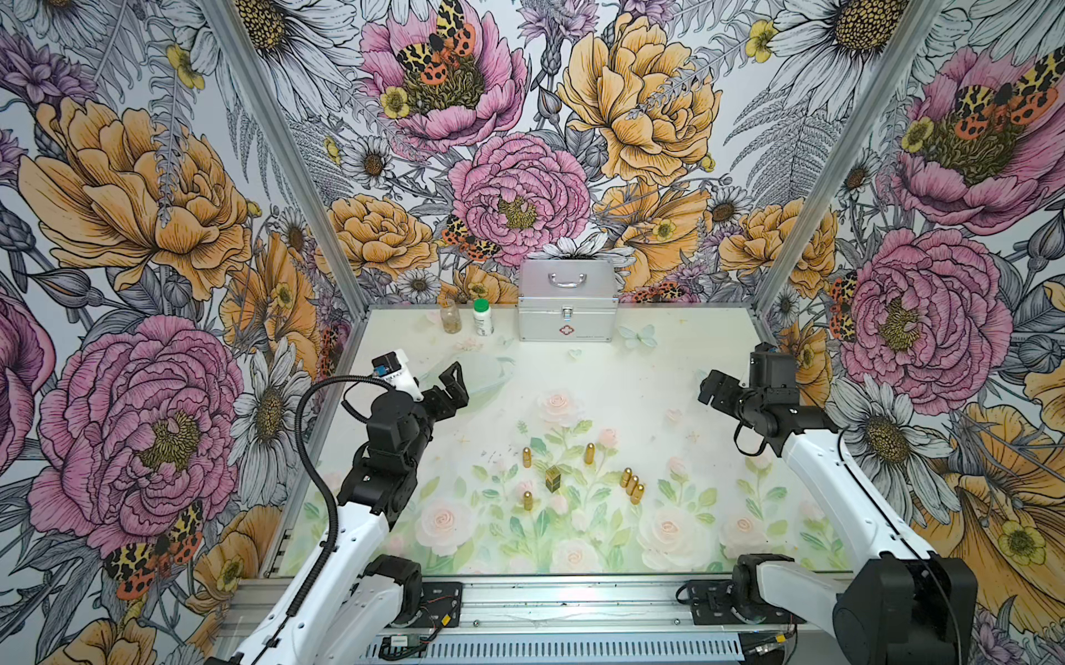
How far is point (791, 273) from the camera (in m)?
1.143
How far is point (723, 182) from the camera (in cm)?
98.2
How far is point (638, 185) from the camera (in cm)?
98.9
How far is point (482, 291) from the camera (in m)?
1.241
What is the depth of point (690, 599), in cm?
75.5
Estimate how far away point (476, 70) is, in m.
0.813
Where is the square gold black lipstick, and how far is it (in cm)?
(552, 476), 84.0 cm
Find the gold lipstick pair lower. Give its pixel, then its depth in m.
(635, 491), 0.847 m
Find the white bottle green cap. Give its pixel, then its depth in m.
(482, 313), 1.118 m
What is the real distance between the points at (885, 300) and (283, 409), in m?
1.258
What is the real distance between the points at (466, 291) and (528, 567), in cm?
75.5
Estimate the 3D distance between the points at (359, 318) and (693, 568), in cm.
108.7
